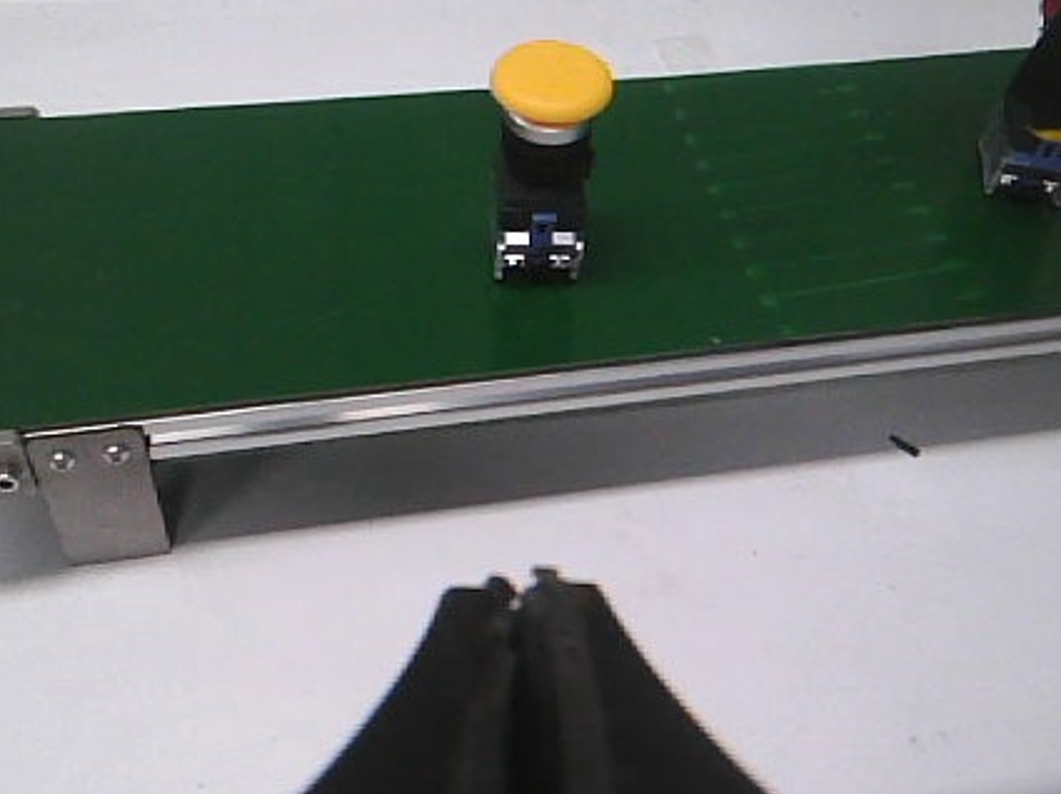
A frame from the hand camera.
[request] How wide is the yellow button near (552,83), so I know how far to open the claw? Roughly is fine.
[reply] I'd put it at 4 cm.
